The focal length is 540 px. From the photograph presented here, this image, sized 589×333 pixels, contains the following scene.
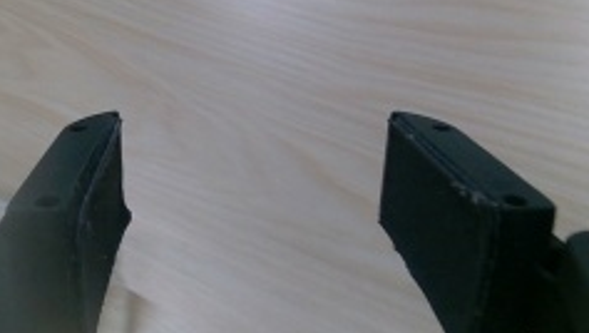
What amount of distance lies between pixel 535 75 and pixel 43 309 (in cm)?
22.0

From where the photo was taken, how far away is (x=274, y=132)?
0.738ft

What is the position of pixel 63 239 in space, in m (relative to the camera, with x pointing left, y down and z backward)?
(0.030, 0.010, -0.066)

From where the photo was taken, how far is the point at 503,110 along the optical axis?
0.23m

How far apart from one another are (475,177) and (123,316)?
0.14 m

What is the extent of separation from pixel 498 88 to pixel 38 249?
20.8cm

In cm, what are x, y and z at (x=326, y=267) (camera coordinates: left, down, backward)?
(-1.0, 3.3, -18.8)

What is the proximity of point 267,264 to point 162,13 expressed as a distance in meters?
0.16

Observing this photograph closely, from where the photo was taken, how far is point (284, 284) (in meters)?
0.18

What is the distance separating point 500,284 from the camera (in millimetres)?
79

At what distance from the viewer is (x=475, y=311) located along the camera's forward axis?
81 mm

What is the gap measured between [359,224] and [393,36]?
103mm

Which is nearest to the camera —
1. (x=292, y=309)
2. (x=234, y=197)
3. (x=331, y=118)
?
(x=292, y=309)

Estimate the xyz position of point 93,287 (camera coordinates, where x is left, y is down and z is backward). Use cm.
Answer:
(2.9, 1.8, -7.6)

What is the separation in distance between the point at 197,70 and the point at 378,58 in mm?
83

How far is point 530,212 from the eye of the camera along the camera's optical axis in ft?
0.25

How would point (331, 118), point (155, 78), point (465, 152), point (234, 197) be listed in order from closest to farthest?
point (465, 152) < point (234, 197) < point (331, 118) < point (155, 78)

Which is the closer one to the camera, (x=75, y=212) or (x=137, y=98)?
(x=75, y=212)

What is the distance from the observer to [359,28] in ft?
0.86

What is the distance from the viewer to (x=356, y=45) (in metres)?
0.26

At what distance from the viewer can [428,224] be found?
0.09 m

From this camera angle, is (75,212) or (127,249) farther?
(127,249)

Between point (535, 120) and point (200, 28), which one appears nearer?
point (535, 120)
